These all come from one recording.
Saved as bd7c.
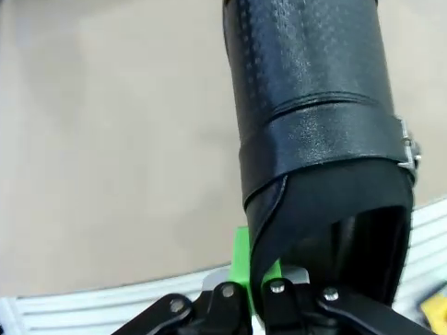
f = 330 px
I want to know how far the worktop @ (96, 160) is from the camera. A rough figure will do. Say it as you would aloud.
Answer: thirty-two centimetres
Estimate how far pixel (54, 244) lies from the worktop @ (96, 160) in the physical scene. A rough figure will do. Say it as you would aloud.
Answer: eleven centimetres
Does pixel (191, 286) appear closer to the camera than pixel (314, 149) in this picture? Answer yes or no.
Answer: no
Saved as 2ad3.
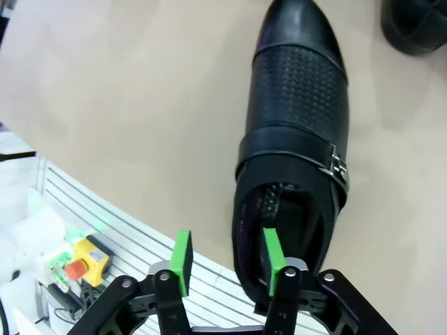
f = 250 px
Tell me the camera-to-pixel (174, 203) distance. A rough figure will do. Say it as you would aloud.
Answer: twenty-seven centimetres
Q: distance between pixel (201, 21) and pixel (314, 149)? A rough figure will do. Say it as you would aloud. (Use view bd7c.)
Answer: twenty-six centimetres
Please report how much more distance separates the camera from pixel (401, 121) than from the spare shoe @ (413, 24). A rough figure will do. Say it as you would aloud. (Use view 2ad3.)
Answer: six centimetres
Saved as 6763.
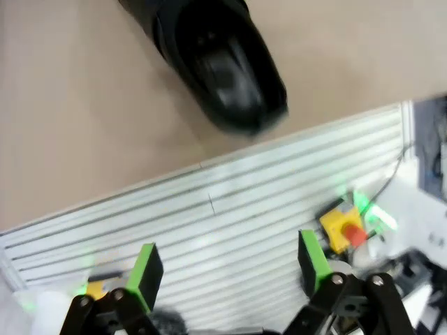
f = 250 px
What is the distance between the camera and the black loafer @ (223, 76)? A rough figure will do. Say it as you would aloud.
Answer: seventeen centimetres
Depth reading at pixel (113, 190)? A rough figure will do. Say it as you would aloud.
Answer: twenty-six centimetres
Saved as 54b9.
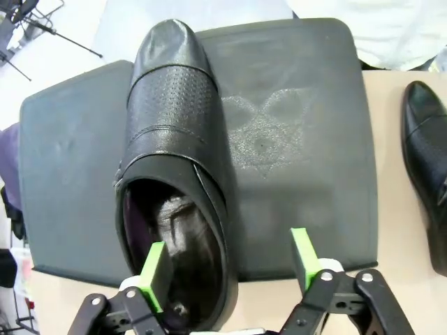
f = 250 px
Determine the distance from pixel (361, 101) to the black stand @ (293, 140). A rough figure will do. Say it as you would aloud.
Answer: eight centimetres
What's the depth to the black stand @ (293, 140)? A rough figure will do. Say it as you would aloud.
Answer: twenty-two centimetres
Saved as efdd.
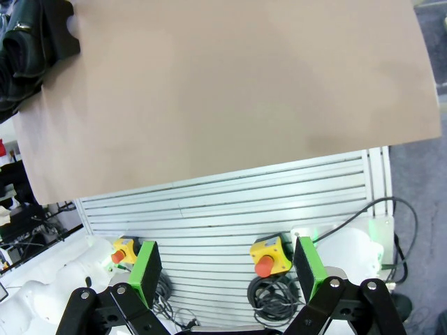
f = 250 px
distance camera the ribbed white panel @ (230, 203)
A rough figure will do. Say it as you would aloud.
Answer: sixty-two centimetres
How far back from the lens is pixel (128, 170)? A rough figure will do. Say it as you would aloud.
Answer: fifty-three centimetres
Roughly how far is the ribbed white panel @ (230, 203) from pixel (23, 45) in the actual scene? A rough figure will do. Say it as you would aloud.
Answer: sixty-two centimetres
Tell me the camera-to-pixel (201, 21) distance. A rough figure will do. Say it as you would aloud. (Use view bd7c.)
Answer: thirty-one centimetres
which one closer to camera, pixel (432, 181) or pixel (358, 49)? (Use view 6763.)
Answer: pixel (358, 49)
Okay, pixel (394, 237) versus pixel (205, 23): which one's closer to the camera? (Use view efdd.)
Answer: pixel (205, 23)
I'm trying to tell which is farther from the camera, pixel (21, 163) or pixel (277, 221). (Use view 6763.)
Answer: pixel (277, 221)
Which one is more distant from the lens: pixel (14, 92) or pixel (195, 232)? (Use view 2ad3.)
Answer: pixel (14, 92)
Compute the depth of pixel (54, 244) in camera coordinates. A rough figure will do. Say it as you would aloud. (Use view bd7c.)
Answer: thirty-three centimetres
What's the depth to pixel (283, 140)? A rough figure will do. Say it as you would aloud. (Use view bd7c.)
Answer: ten centimetres
